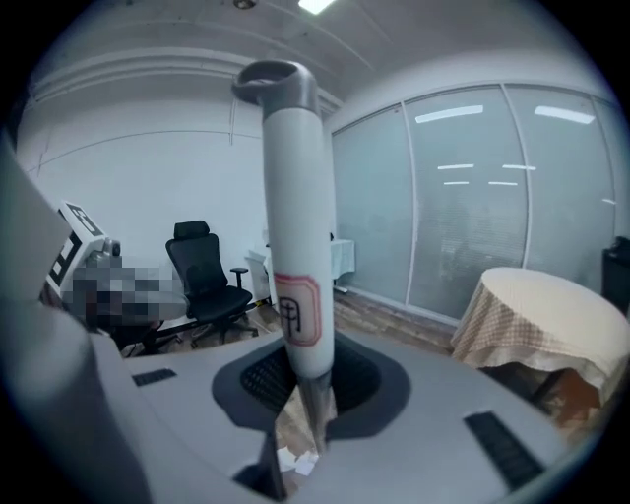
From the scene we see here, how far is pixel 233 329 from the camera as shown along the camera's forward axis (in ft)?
4.52

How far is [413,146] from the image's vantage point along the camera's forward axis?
1149mm

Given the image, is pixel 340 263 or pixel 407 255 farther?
pixel 340 263

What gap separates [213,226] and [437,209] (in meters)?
2.27

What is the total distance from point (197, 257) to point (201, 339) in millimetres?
833

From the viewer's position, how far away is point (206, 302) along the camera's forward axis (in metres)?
1.09

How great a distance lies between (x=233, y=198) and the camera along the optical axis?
1.47 m

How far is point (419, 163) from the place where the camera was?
45.77 inches

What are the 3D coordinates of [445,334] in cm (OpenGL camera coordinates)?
(124.4, -75.5, -106.5)

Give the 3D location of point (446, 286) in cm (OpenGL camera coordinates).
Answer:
(129.7, -31.0, -119.1)

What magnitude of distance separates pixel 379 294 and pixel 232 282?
5.992 ft

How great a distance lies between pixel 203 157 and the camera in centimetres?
118.6

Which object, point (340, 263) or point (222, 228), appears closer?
point (222, 228)

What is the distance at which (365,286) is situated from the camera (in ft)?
6.47

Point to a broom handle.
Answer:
[294, 246]

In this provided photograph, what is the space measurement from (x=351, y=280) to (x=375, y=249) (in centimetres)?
61.3

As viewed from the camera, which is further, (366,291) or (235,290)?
(366,291)

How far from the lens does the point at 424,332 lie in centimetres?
116.6
